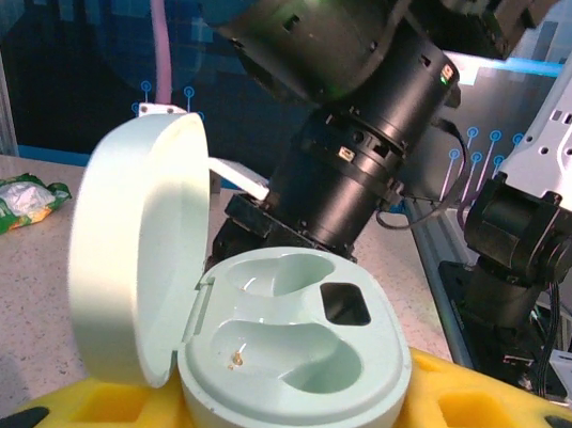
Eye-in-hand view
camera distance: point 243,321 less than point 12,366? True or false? True
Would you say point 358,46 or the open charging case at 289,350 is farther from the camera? point 358,46
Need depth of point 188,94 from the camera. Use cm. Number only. 69
